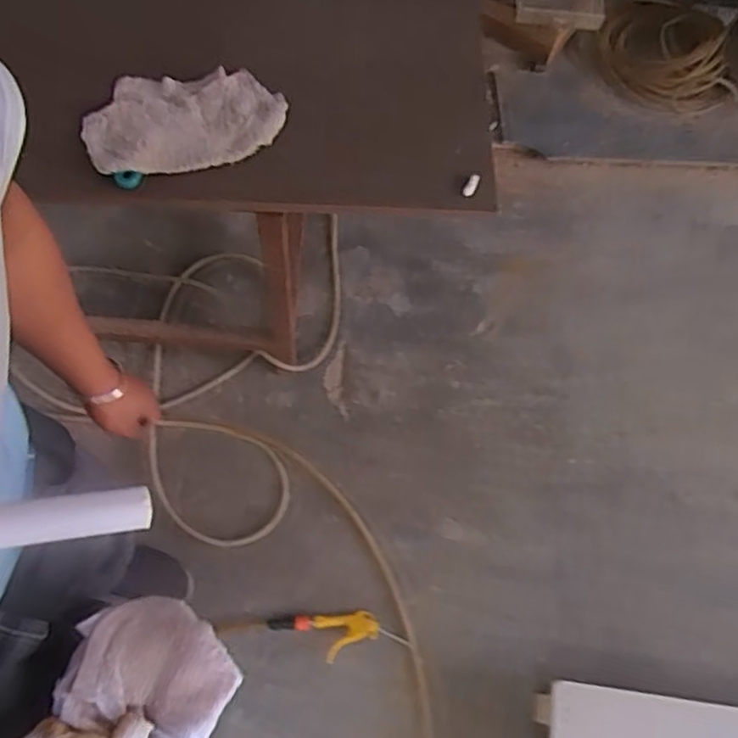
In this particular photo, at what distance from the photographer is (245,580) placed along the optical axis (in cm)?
130.8

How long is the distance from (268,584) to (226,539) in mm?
122

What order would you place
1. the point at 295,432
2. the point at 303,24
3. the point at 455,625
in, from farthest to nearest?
1. the point at 295,432
2. the point at 455,625
3. the point at 303,24

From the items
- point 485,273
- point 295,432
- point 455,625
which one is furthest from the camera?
point 485,273

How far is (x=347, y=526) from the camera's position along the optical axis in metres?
1.381

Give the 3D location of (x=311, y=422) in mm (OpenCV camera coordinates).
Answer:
(-126, 118, 1481)

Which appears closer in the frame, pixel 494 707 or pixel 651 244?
pixel 494 707

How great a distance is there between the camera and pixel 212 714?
63.2 cm

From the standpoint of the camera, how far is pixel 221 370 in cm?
148.7

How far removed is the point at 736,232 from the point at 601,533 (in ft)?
2.958

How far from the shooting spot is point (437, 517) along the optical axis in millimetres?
1395

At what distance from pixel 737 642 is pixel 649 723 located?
0.269m

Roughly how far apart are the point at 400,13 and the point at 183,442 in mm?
920

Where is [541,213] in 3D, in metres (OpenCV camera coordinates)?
(0.435, -0.392, 1.697)

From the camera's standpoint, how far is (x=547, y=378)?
4.989ft

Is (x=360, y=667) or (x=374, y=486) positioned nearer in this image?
(x=360, y=667)

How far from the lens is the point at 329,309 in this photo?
1587 millimetres

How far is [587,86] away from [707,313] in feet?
2.211

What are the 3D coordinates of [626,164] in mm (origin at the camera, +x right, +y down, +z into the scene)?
(672, -532, 1758)

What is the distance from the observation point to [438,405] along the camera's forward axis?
149.3 cm

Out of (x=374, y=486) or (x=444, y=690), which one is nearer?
(x=444, y=690)

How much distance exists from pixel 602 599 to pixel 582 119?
1194mm

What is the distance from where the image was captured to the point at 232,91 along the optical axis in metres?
0.973
